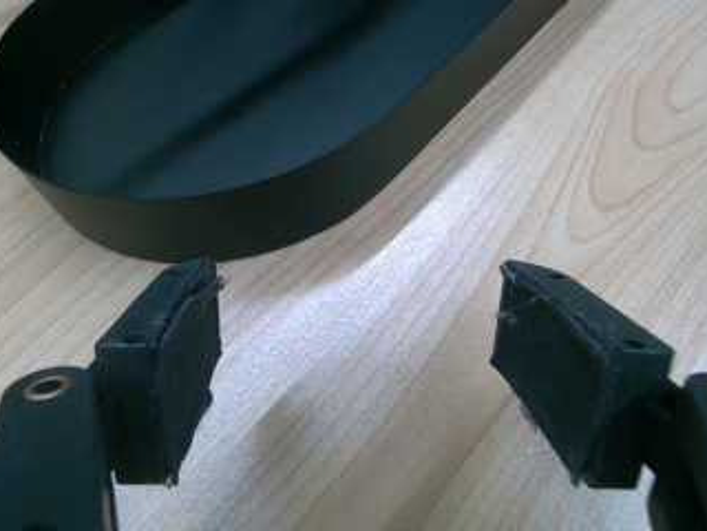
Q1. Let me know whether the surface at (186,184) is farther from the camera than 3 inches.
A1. Yes

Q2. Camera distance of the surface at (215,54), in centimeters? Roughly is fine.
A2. 19 centimeters

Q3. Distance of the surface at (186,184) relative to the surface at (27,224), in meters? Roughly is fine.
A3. 0.06 meters

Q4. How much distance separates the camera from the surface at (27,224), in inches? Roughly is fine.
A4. 6 inches

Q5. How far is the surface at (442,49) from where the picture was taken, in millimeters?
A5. 187 millimeters

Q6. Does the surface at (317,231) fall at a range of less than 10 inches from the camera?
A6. Yes

